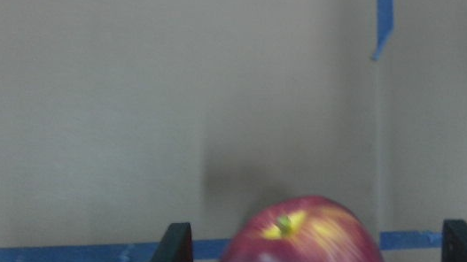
L/R offset to the red apple at (304,245): left by 0.4 centimetres
